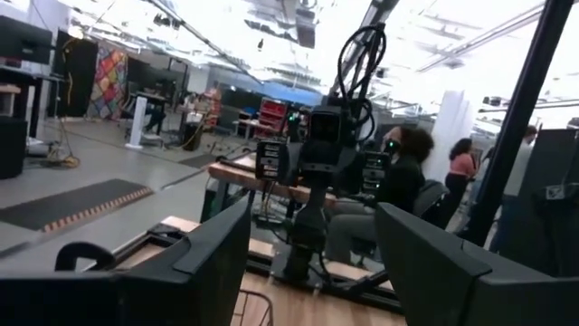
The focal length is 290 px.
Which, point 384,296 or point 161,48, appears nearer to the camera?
point 384,296

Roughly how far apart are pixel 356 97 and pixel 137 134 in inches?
212.06

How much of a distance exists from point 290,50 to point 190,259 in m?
5.693

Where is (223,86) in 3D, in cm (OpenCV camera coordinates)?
(-128.4, -149.9, 556.2)

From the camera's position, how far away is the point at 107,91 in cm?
540.5

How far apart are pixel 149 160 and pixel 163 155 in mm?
502

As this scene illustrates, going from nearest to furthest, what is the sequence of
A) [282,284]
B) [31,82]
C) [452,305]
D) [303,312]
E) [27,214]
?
[452,305] → [303,312] → [282,284] → [27,214] → [31,82]

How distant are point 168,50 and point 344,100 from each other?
600.7cm

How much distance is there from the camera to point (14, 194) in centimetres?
255.4

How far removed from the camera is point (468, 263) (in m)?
0.063

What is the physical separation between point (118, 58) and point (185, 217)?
13.655ft

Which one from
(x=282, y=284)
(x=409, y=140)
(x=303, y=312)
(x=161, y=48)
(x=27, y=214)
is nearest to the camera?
(x=303, y=312)

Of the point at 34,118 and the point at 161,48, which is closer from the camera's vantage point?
the point at 34,118

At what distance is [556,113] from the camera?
356.7 centimetres

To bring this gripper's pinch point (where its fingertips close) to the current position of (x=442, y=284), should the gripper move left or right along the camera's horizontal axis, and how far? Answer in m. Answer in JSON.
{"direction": "right", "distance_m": 0.025}

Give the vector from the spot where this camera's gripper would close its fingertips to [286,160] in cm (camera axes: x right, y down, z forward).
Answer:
(-1.7, -2.5, 28.4)

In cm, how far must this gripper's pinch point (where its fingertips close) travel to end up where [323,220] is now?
57.2

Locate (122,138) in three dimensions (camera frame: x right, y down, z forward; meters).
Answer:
(-3.116, -0.504, 5.369)

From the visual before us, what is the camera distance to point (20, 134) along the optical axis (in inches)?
111.27

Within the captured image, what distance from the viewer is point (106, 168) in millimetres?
3736

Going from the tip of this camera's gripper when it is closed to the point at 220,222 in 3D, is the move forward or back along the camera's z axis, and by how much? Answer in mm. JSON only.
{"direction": "back", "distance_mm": 25}

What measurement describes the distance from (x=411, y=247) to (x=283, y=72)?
5.651 metres

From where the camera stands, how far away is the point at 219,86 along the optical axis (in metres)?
5.565

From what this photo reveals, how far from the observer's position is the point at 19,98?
335.6cm

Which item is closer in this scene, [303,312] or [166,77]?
[303,312]

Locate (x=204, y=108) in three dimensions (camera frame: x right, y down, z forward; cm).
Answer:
(-167.3, -109.3, 559.7)

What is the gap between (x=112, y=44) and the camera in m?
5.418
